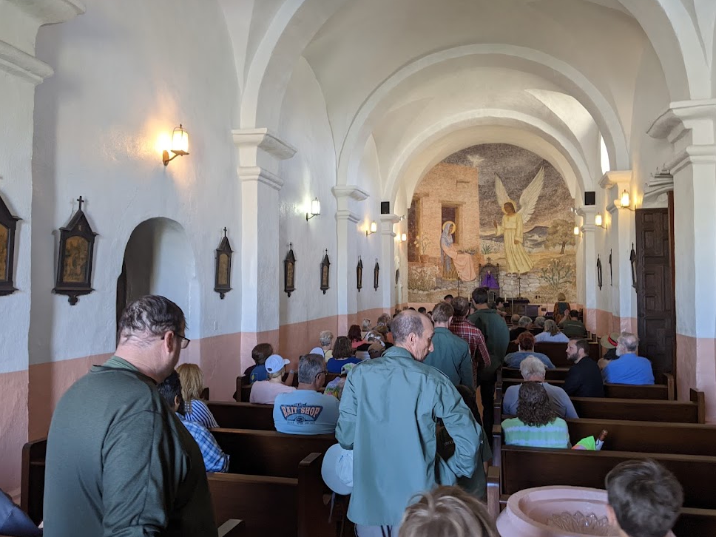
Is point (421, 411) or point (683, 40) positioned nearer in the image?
point (421, 411)

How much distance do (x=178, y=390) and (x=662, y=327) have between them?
7.35m

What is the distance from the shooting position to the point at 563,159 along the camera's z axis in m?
18.7

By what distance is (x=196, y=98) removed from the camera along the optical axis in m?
6.49

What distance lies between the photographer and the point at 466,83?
13.9 meters

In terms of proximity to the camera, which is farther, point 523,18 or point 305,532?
point 523,18

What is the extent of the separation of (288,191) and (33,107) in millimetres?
5328

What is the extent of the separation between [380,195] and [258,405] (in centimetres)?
1159

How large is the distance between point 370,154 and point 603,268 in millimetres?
6138

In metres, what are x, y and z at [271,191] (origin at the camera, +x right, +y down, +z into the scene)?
(-1.17, -1.04, 7.95)

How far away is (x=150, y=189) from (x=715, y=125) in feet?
18.7

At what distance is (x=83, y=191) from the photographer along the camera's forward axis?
187 inches

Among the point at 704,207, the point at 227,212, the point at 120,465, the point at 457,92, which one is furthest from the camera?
the point at 457,92

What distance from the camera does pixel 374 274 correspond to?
15.2m

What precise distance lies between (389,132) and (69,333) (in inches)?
455

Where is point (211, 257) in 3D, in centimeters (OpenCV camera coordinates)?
(-169, -12, 683)

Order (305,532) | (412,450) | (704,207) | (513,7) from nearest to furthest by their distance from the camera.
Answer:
(412,450) < (305,532) < (704,207) < (513,7)

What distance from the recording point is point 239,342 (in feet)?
24.5

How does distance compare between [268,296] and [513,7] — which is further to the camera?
[513,7]

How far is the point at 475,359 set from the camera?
6.31m

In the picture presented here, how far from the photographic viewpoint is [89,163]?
4793 millimetres

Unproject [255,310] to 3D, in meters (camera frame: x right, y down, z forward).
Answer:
(-1.30, 0.53, 7.53)

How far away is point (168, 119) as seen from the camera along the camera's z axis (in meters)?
5.95
